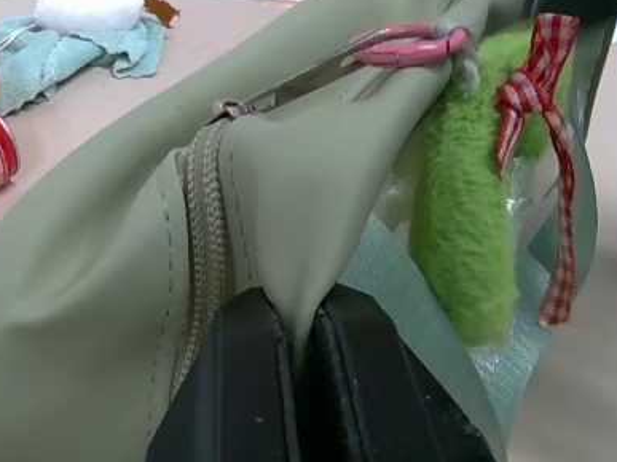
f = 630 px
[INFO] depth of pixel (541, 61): 12.2 cm
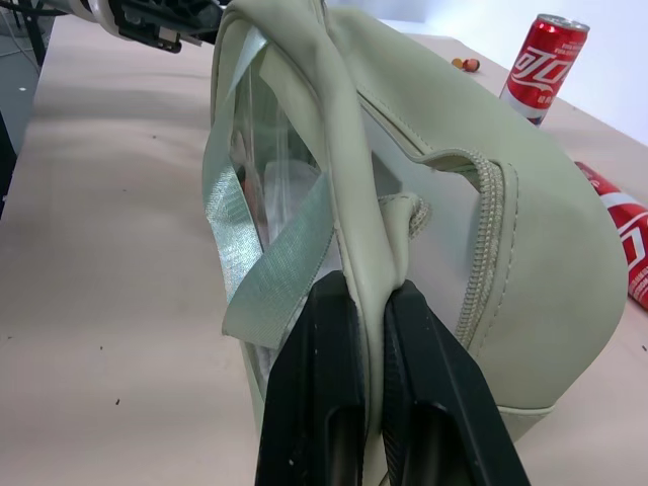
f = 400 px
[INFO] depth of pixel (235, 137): 21.5 cm
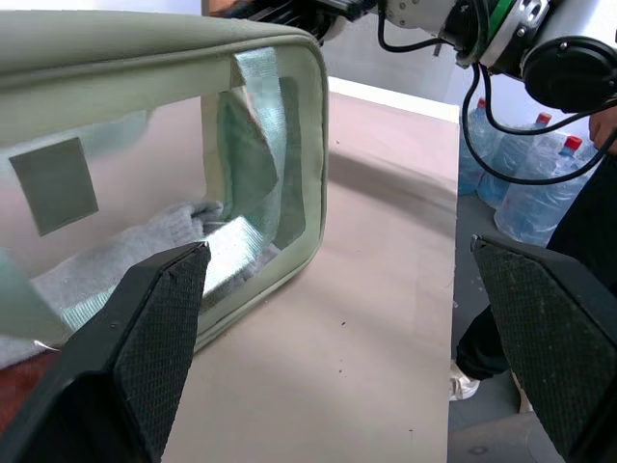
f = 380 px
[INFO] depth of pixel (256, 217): 24.2 cm
